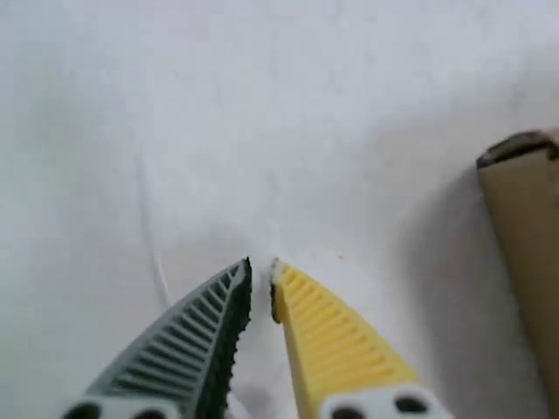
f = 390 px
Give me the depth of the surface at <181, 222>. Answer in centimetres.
16.1 cm
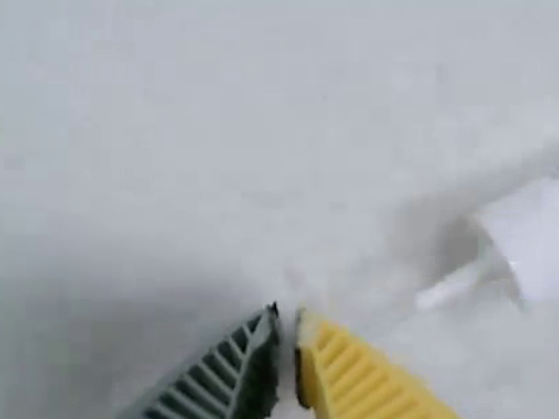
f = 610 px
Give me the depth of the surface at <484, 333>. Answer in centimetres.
14.7 cm
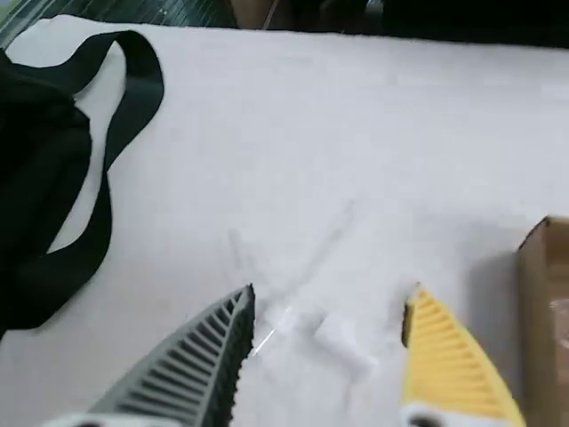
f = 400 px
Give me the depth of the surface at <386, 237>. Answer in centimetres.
30.8 cm
